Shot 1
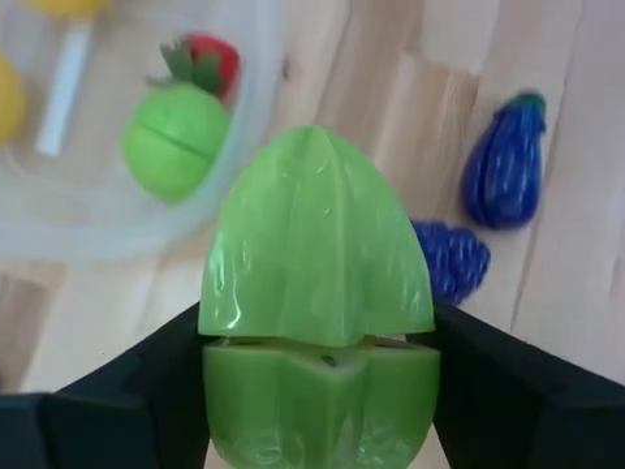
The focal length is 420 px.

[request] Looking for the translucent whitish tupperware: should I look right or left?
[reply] Left
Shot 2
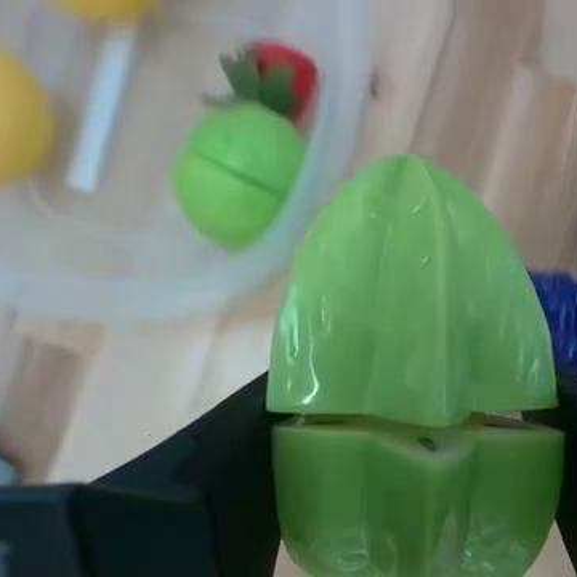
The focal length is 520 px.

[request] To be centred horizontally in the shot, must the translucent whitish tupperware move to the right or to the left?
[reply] Right
